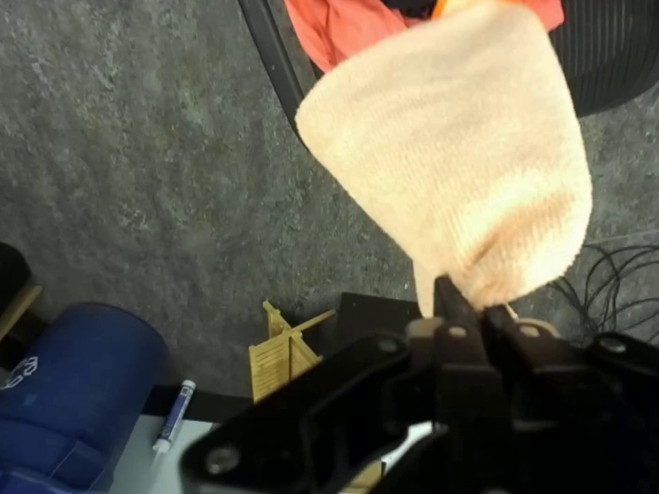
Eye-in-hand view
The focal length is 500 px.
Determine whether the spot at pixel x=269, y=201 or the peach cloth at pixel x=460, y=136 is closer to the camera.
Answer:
the peach cloth at pixel x=460, y=136
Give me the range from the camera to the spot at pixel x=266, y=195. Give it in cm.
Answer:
165.3 cm
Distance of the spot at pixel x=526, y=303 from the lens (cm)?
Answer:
173.6 cm
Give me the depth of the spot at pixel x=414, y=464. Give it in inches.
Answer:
3.4 in
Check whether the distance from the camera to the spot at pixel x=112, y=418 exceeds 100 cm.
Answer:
yes
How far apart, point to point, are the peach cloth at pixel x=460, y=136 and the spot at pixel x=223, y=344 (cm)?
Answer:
218.8 cm
